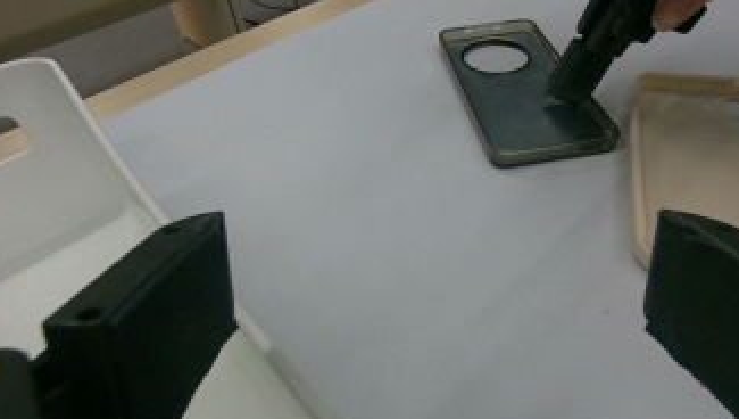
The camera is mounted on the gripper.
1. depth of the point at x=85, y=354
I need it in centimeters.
The point at x=85, y=354 sits about 6.3 centimeters away.
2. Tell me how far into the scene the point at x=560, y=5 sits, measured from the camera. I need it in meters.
It's about 0.434 meters away.
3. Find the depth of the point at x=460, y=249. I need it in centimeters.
Roughly 24.9 centimeters from the viewpoint.
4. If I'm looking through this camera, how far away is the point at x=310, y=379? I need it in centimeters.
Estimated at 20.9 centimeters.
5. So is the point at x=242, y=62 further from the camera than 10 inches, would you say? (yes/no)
yes
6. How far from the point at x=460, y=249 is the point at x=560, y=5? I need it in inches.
About 12.0 inches apart.
